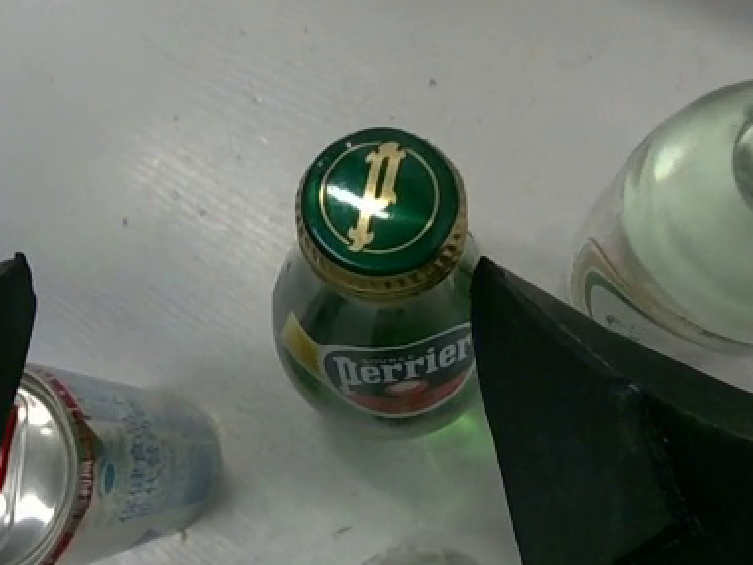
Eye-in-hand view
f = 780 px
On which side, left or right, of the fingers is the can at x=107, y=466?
left
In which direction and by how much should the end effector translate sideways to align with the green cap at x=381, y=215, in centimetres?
2.2cm to the right
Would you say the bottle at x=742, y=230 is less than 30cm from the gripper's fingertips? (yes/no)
yes
